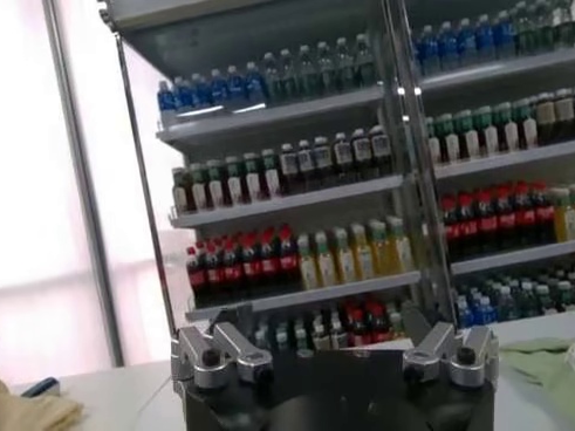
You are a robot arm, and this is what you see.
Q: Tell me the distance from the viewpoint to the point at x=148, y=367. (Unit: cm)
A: 72.8 centimetres
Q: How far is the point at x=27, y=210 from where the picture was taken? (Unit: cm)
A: 223.8 centimetres
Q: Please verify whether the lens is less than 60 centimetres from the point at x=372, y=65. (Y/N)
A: N
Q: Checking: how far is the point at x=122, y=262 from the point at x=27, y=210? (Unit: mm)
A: 612 millimetres
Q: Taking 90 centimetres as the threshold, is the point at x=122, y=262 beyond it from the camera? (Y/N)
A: Y
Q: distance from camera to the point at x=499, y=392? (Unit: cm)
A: 42.3 centimetres
